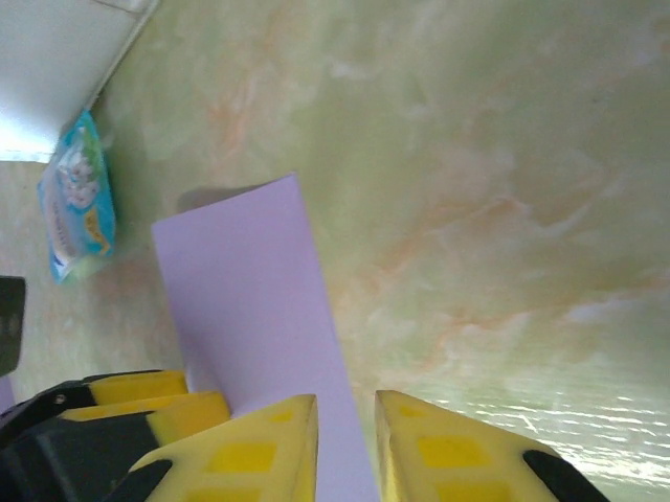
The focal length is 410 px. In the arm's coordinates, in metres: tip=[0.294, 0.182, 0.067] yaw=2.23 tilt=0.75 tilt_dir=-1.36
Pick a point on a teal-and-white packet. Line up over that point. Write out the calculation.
Teal-and-white packet: at (75, 204)
Going straight down, the gripper lands at: (450, 344)
Gap right in the picture ≈ -0.242 m
Gap up in the picture ≈ 0.050 m
Picture right, in the arm's axes = (cos(yaw), sin(yaw)) = (cos(2.23), sin(2.23)) = (-0.612, 0.790)
Picture up, in the arm's axes = (-sin(yaw), cos(yaw)) = (-0.790, -0.612)
Move = gap right × picture right + gap up × picture up = -0.242 × (-0.612, 0.790) + 0.050 × (-0.790, -0.612) = (0.109, -0.222) m
Goal = tip + move = (0.294, 0.182) + (0.109, -0.222) = (0.403, -0.040) m
Distance to move = √(0.109² + (-0.222)²) = 0.247 m
Lined up before the move (within 0.02 m)? 0.247 ≥ 0.02, so no
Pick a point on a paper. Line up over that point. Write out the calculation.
Paper: at (251, 303)
Going straight down, the gripper lands at: (450, 344)
Gap right in the picture ≈ -0.096 m
Gap up in the picture ≈ 0.001 m
Picture right, in the arm's axes = (cos(yaw), sin(yaw)) = (cos(2.23), sin(2.23)) = (-0.612, 0.790)
Picture up, in the arm's axes = (-sin(yaw), cos(yaw)) = (-0.790, -0.612)
Move = gap right × picture right + gap up × picture up = -0.096 × (-0.612, 0.790) + 0.001 × (-0.790, -0.612) = (0.058, -0.076) m
Goal = tip + move = (0.294, 0.182) + (0.058, -0.076) = (0.352, 0.106) m
Distance to move = √(0.058² + (-0.076)²) = 0.096 m
Lined up before the move (within 0.02 m)? 0.096 ≥ 0.02, so no
